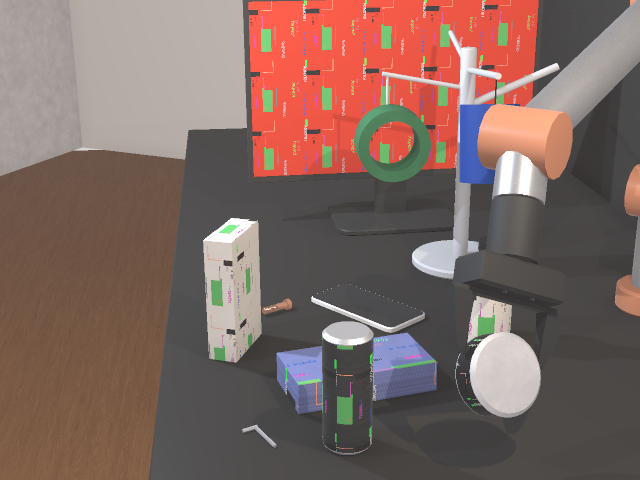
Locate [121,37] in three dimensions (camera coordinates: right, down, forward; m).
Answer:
(-1.103, -1.125, 5.315)

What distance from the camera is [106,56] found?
5.398m

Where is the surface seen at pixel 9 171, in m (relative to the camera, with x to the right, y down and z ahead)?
(-1.669, -0.368, 5.143)

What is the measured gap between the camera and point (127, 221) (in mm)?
4341

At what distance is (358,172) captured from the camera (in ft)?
5.635

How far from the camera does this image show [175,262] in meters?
1.554

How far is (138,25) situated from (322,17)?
3845mm

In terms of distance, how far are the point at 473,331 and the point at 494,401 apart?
12.09 inches

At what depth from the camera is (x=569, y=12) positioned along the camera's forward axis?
2.013 m

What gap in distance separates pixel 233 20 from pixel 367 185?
323.5cm

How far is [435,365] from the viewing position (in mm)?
1129

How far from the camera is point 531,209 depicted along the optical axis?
98.9 cm

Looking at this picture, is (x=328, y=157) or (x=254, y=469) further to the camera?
(x=328, y=157)

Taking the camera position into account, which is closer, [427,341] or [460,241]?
[427,341]

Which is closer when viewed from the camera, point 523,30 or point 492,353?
point 492,353

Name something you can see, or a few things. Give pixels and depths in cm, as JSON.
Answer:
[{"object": "phone", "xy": [368, 308], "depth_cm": 135.2}]

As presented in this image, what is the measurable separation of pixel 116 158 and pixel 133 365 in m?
2.641

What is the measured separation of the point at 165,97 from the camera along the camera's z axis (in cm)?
531.3
